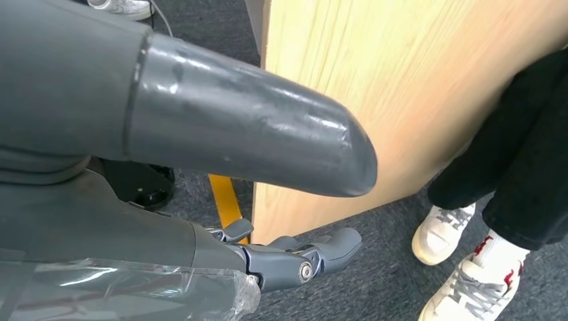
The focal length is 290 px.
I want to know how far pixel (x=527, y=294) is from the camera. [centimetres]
79.9 centimetres from the camera.
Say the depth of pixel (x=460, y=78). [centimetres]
Maybe 44.9 centimetres.
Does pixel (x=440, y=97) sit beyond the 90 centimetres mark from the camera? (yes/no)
No.
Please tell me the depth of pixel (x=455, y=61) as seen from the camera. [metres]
Maybe 0.406 metres.
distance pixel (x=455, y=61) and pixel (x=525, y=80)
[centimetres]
My estimate is 18.9 centimetres.
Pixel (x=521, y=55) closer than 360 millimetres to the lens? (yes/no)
No.
